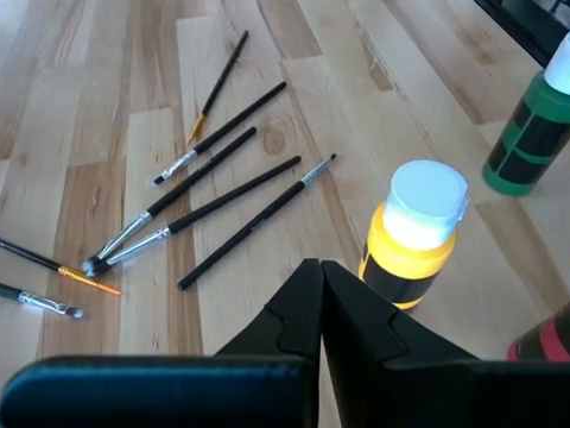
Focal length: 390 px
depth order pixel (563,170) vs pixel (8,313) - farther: pixel (563,170)
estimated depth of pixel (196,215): 24.7 cm
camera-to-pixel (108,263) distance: 22.9 cm
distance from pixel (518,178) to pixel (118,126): 29.1 cm
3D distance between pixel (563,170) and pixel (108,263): 30.8 cm
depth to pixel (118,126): 30.5 cm
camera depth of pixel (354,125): 29.9 cm
